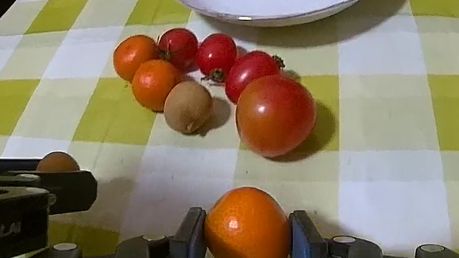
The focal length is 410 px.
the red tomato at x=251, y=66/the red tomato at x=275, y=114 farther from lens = red tomato at x=251, y=66
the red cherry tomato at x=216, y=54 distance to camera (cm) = 24.9
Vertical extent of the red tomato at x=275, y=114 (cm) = 3.6
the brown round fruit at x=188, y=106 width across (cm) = 2.7
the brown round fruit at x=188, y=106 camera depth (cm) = 22.5
